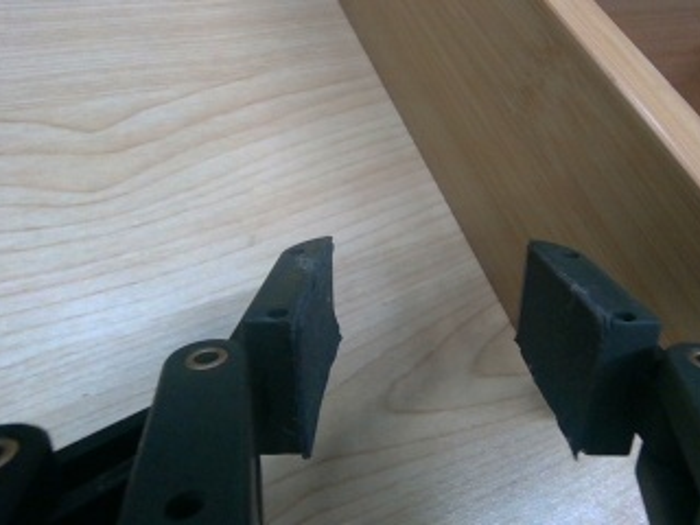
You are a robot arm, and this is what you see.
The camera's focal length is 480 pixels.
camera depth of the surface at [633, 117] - 3.5 inches
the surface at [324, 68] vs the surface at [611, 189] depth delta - 3.7 inches
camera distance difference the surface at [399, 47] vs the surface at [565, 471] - 1.9 inches
